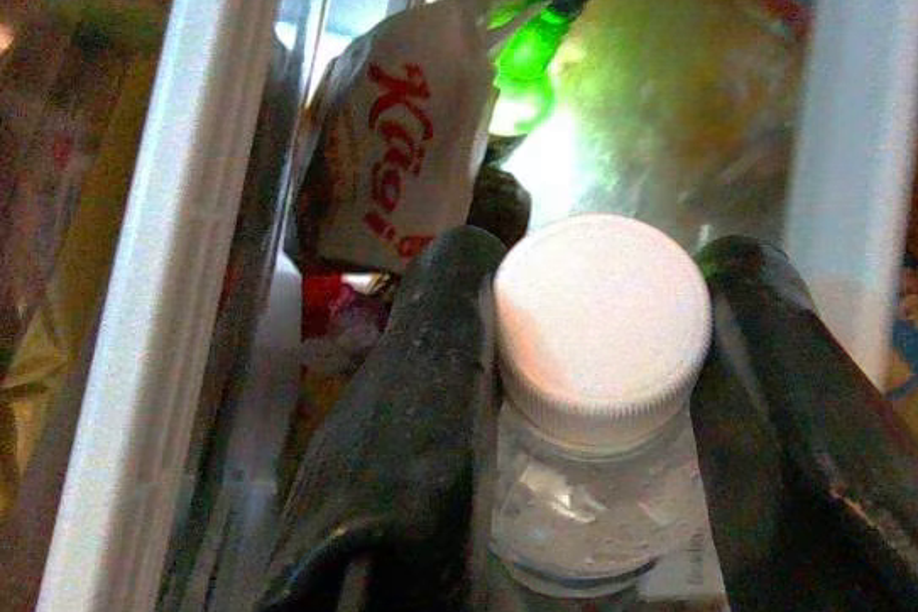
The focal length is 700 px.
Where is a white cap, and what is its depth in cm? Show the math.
Location: (602, 301)
Opposite edges: (596, 216), (613, 449)
Size in pixels = sqrt((613 - 596)^2 + (449 - 216)^2) = 234 px
Actual size ≈ 2.9 cm
Distance from the camera = focal length * actual size / size in pixels = 700 * 2.9 / 234 = 8.7 cm
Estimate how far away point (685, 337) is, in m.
0.081
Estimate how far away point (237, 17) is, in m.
0.135
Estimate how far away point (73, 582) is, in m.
0.126
